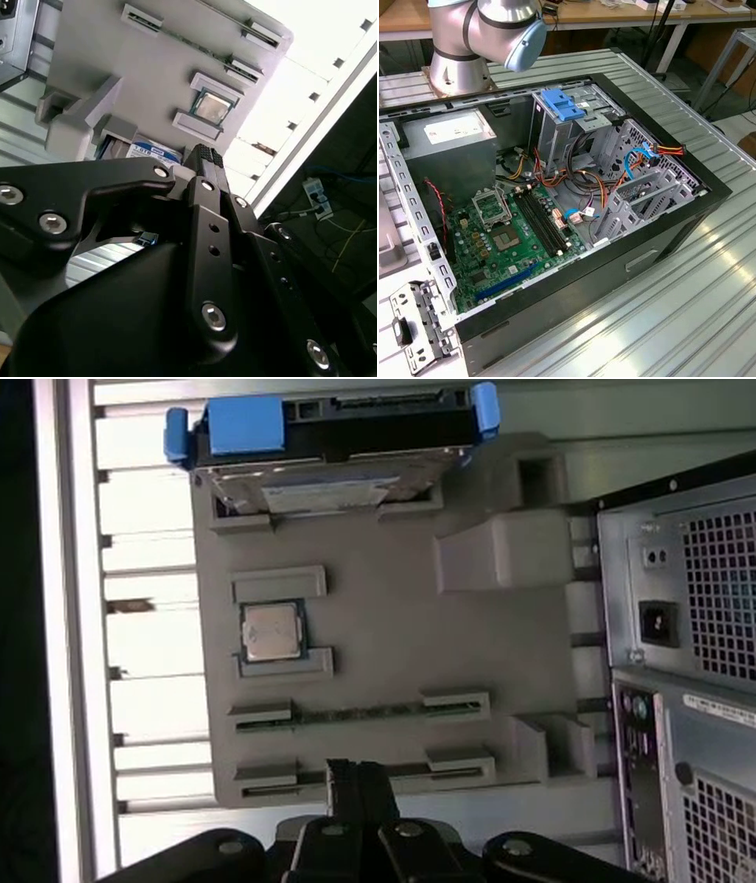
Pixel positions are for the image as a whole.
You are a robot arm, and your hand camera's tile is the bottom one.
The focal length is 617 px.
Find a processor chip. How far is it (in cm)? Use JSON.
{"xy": [270, 632], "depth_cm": 35.5}
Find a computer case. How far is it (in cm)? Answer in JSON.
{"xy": [710, 643], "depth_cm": 29.3}
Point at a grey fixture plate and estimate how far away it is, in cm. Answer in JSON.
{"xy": [360, 689], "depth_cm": 36.2}
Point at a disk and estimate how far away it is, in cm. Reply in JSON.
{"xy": [332, 460], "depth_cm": 22.0}
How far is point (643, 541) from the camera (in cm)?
34.6
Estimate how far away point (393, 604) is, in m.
0.365
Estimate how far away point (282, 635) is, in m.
0.354
